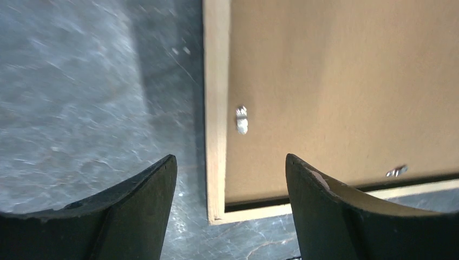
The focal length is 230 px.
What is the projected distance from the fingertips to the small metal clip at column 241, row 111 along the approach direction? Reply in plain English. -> Around 49 mm forward.
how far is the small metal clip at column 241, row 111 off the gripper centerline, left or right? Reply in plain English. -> It's 9 mm right.
